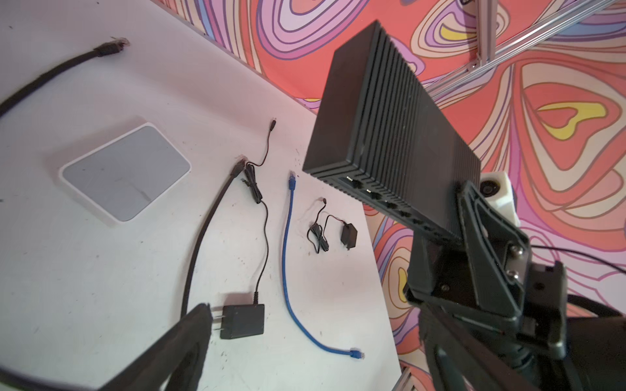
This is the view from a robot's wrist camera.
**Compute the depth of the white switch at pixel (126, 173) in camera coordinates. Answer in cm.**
Approx. 22.8 centimeters

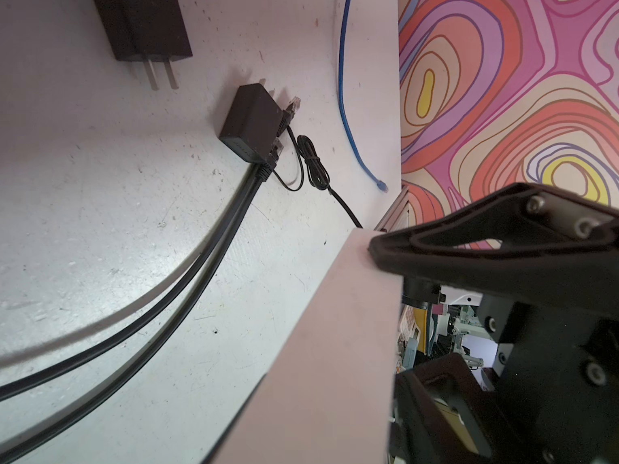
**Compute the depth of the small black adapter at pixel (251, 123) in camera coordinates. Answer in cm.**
Approx. 21.7 centimeters

